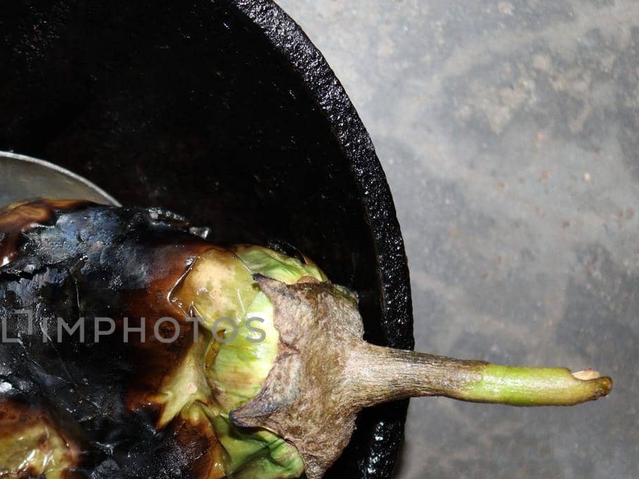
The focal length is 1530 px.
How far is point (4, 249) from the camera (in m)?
0.394
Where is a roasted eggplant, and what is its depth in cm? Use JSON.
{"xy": [133, 376], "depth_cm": 36.4}
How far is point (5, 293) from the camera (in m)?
0.388
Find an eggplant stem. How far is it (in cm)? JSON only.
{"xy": [466, 379], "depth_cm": 32.6}
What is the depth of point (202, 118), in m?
0.424
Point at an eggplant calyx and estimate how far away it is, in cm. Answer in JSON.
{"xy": [370, 377], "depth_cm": 34.0}
